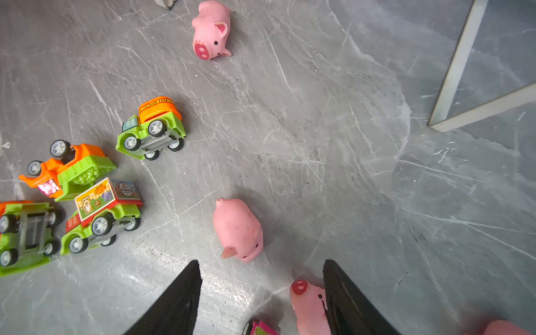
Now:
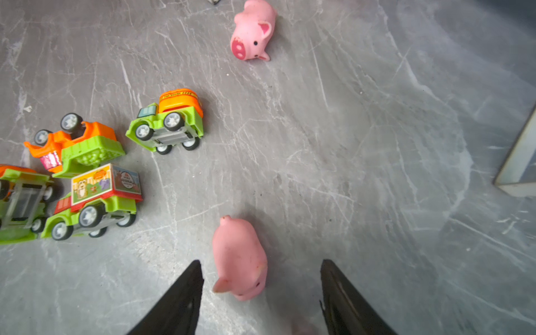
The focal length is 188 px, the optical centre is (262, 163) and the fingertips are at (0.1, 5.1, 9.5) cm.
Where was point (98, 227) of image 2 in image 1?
[109, 236]
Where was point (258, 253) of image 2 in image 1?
[252, 222]
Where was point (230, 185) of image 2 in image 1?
[218, 173]
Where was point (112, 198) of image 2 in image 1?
[117, 207]
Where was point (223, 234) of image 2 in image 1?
[221, 213]
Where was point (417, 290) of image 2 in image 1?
[381, 221]
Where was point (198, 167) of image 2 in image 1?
[187, 164]
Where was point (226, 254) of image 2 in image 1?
[227, 228]
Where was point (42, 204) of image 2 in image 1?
[49, 229]
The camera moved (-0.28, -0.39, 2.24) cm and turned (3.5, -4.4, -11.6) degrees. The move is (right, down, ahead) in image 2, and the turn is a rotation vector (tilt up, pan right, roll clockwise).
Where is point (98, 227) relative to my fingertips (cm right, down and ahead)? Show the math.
In image 1: (109, 236)
Lens distortion: small, but non-square pixels can throw off triangulation
Depth by eye ≈ 13.1 cm
Right of the camera ≈ -11.4 cm
Down from the camera ≈ 4.2 cm
From the fingertips = (right, down, depth) − fingertips = (-11.4, 4.2, 13.1) − (0.1, 5.1, 9.5) = (-11.5, -0.9, 3.6) cm
Between the fingers? no
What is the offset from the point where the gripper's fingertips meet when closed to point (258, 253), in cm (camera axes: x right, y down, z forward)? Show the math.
In image 1: (252, 222)
Lens distortion: small
Corrected for the turn = (252, 222) rotated by (-3.5, 4.4, 11.6) degrees = (253, 233)
Parallax in y = 233 − 253 = -20 px
Pixels from centre = 233 − 163 = 70 px
Depth = (focal length × move down − pixels from centre × move ahead) ÷ parallax = (188 × (-0.39) − 70 × 2.24) ÷ (-20) = (-73.32 − 156.8) ÷ (-20) = -230.12 ÷ (-20) = 11.5 cm
Right of the camera ≈ -0.3 cm
Down from the camera ≈ 5.1 cm
From the fingertips = (right, down, depth) − fingertips = (-0.3, 5.1, 11.5) − (0.1, 5.1, 9.5) = (-0.4, 0.0, 2.0) cm
Between the fingers? no
